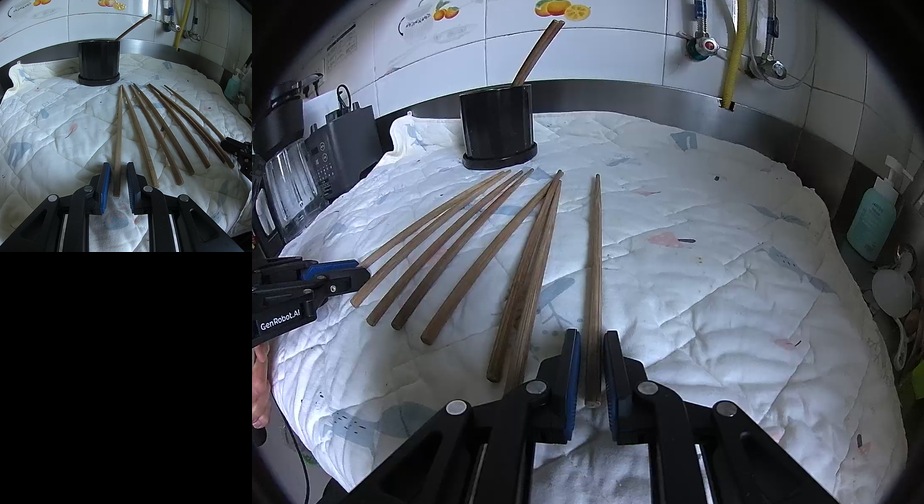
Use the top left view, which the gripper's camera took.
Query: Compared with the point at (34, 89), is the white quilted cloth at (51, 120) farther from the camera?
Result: Nope
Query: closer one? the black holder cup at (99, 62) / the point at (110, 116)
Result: That would be the point at (110, 116).
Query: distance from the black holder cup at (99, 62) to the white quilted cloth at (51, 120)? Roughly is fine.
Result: It's about 6in.
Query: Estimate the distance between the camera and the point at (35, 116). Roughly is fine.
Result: The point at (35, 116) sits about 7in away.
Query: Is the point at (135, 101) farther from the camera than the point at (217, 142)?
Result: Yep
